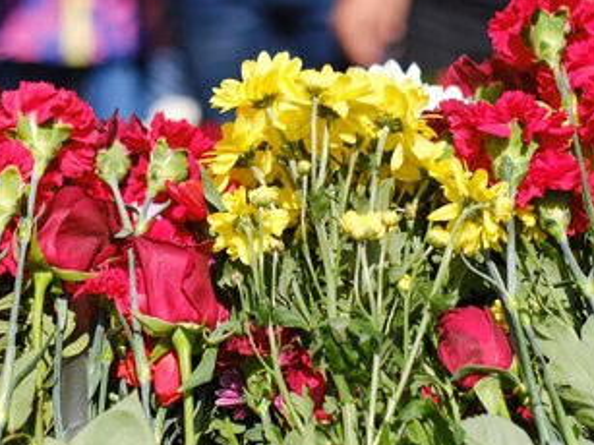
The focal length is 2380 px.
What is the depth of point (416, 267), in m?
1.425
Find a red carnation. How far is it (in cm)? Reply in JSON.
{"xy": [533, 12], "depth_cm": 146.4}
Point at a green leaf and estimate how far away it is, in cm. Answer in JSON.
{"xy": [581, 374], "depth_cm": 139.8}
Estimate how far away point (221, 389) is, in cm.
146.2
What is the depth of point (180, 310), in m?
1.439
